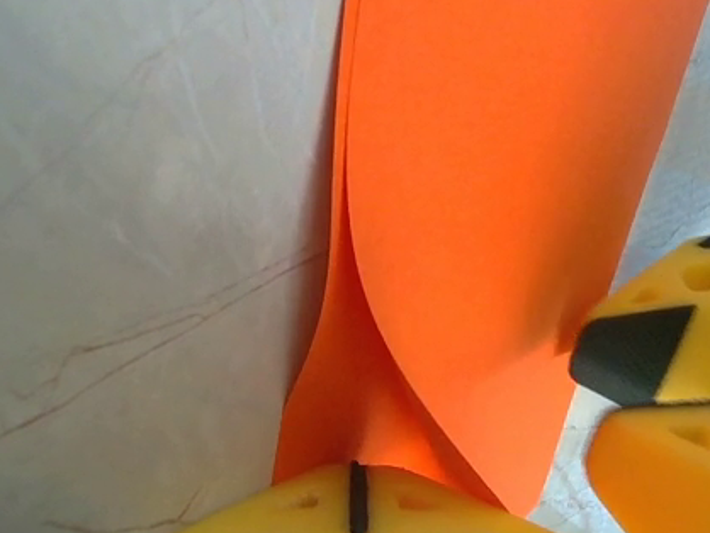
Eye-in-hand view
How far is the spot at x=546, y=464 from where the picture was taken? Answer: 165 mm
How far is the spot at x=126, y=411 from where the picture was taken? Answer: 60 mm
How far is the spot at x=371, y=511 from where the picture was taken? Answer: 76 mm
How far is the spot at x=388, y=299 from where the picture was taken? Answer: 85 mm
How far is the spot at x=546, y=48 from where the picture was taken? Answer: 90 mm
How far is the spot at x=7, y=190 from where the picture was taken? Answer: 45 mm
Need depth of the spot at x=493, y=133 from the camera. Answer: 88 mm
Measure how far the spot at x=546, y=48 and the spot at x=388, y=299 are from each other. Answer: 40 mm
